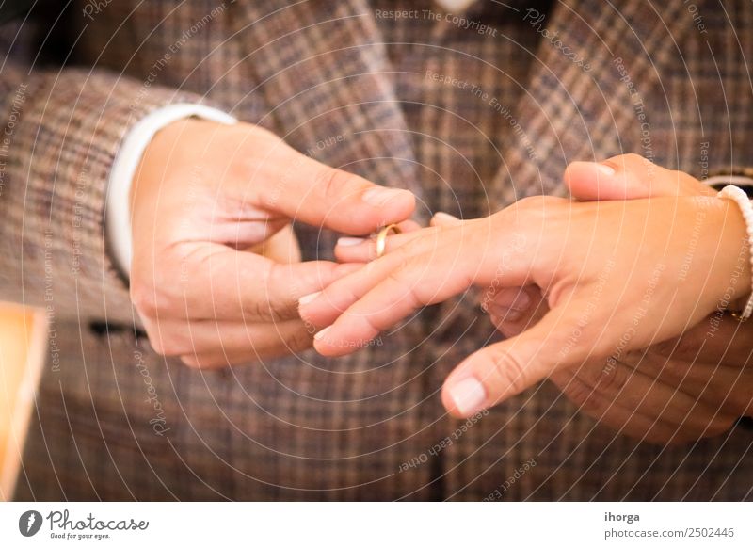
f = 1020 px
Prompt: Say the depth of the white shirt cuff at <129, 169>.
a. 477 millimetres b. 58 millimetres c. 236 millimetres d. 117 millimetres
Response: a

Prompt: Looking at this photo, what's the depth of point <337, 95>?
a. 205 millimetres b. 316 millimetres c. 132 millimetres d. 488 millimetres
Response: d

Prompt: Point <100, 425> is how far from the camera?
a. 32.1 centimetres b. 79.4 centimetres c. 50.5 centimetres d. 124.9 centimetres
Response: c

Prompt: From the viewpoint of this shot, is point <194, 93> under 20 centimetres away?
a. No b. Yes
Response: a

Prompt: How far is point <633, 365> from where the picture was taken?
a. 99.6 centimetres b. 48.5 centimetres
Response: b

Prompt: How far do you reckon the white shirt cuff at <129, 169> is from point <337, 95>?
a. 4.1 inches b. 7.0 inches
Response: a

